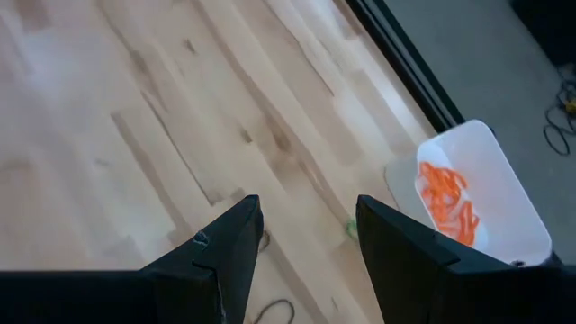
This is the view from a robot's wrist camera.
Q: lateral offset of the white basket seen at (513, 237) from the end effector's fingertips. 30.7cm right
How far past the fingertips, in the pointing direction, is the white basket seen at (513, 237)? approximately 24.8cm
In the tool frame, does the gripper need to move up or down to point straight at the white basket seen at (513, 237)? down
